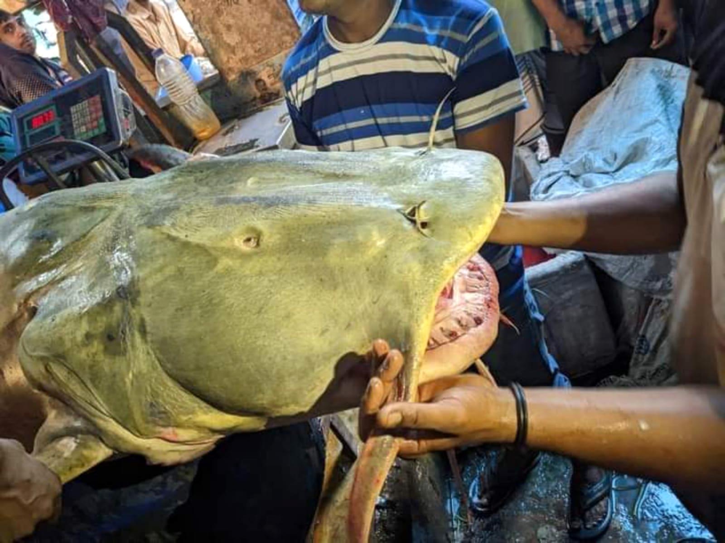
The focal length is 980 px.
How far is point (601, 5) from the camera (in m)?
2.24
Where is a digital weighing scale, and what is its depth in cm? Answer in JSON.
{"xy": [74, 121], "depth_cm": 192.2}
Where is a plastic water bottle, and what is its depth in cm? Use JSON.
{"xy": [186, 96], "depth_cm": 276.4}
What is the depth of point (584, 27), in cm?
229.0
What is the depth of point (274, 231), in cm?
122.1
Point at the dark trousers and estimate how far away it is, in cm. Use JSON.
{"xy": [597, 74], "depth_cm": 246.5}
